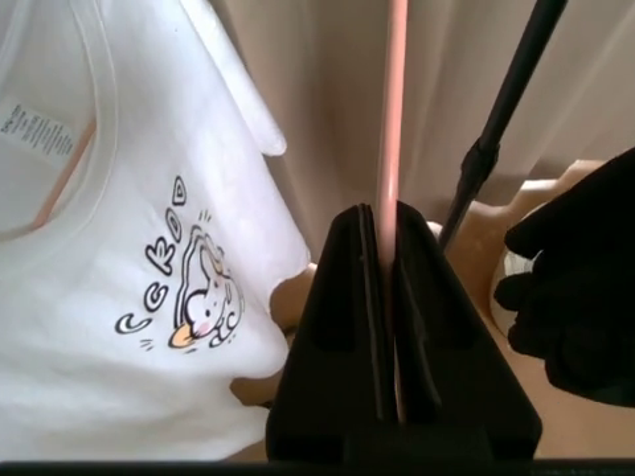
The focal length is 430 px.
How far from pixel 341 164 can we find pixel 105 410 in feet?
2.016

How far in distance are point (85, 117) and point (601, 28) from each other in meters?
0.782

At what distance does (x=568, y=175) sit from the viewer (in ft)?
4.092

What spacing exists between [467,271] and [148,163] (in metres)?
1.038

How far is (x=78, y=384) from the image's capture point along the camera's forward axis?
339 millimetres

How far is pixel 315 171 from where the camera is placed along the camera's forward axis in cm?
81.6

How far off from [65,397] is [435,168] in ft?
2.823

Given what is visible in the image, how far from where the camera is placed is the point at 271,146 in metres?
0.610

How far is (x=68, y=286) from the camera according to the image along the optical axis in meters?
0.309

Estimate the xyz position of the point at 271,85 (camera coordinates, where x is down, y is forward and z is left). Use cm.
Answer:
(-19.8, 56.3, 5.8)

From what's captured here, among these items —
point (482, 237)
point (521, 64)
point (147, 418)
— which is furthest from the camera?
point (482, 237)

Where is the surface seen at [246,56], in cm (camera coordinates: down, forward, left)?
(-20.8, 49.9, 8.0)

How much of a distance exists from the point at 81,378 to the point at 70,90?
212 mm

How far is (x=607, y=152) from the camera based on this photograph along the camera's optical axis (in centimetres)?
120.3

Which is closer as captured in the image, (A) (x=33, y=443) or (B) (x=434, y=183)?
(A) (x=33, y=443)

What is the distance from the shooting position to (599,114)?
0.968 metres

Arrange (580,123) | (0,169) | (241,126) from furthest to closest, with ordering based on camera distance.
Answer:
(580,123) > (241,126) > (0,169)

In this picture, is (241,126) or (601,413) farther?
(601,413)

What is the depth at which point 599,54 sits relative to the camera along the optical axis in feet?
2.463

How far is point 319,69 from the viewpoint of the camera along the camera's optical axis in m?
0.622

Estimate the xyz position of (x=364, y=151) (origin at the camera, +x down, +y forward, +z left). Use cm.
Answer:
(-16.5, 81.6, -9.0)

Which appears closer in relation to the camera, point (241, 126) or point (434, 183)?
point (241, 126)

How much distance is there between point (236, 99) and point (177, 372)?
0.333 meters
